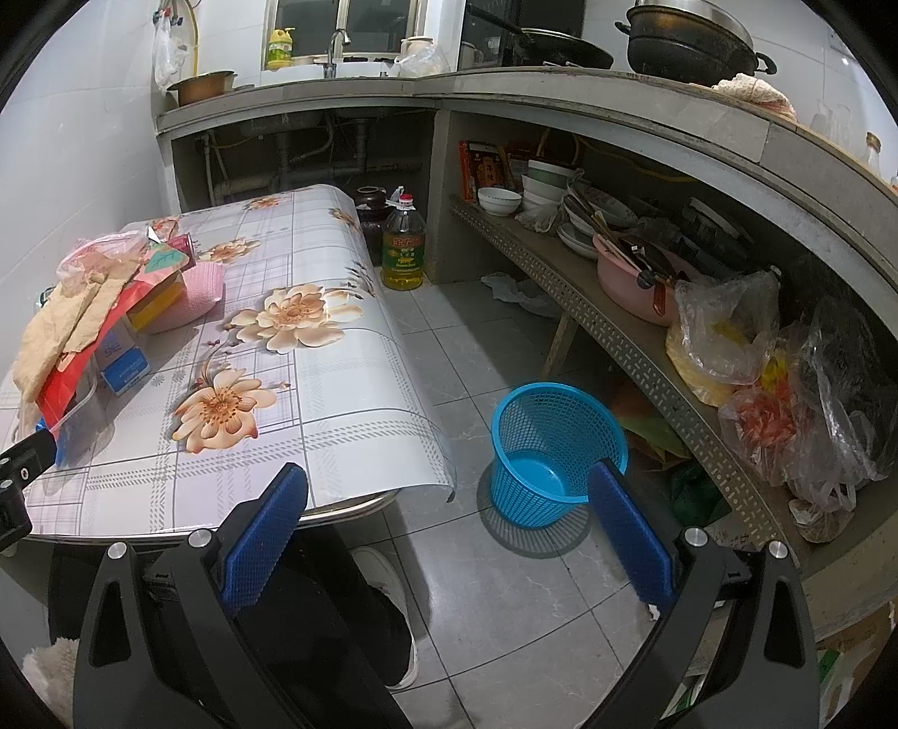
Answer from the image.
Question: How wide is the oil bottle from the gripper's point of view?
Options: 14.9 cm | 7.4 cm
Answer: 14.9 cm

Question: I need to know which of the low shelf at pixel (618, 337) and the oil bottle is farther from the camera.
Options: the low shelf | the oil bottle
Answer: the oil bottle

